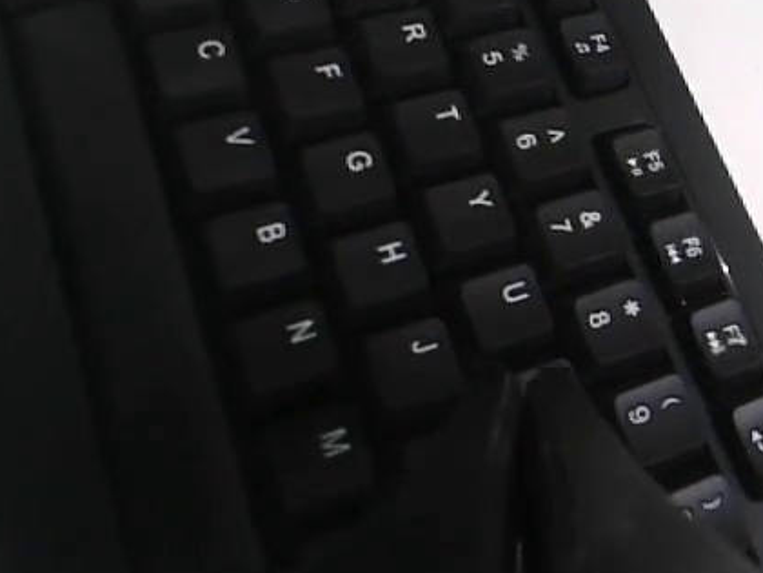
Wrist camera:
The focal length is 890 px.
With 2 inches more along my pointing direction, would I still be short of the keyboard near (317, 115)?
Yes
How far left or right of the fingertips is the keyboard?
Left by 1.4 inches
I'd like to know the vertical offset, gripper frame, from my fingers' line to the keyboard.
Up by 1.4 inches
